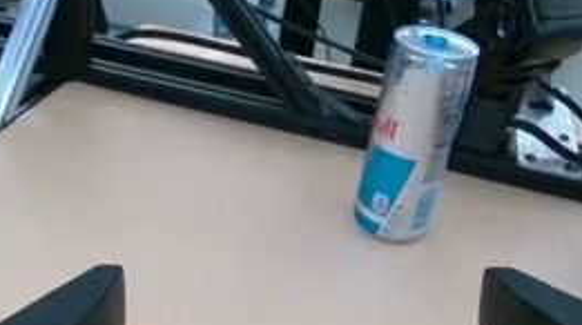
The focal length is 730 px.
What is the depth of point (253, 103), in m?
0.64
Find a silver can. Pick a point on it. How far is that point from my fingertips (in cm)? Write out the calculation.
Where the fingertips would meet: pixel (309, 298), depth ≈ 10.9 cm
Silver can: pixel (431, 56), depth ≈ 45.0 cm
Forward = object depth - fingertip depth = 45.0 - 10.9 = 34.1 cm
Right of the fingertips ≈ 10.9 cm
Down from the fingertips ≈ -9.3 cm
Total distance = √(forward² + right² + down²) = √(34.1² + 10.9² + (-9.3)²) = 37.0 cm
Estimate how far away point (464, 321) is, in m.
0.45
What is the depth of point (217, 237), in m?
0.50
